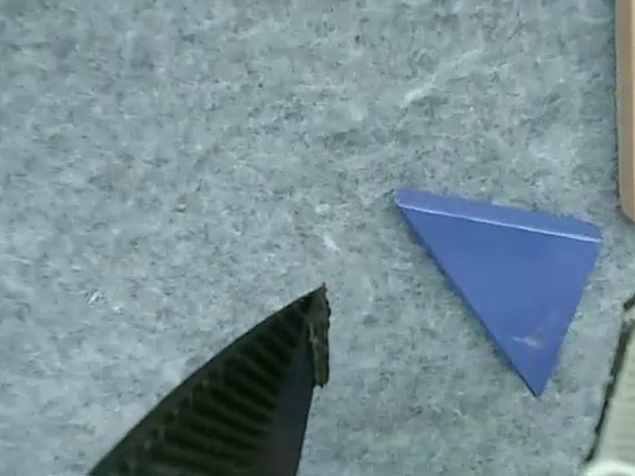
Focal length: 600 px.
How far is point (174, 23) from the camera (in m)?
0.125
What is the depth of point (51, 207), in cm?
14.3
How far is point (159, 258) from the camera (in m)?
0.148
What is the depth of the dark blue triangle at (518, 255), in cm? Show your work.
Real size ~ 3.1 cm
Edges: (461, 298), (573, 216)
Apparent size = sqrt((573 - 461)**2 + (298 - 216)**2) = 139 px
Distance from the camera = focal length * real size / apparent size = 600 * 3.1 / 139 = 13.4 cm
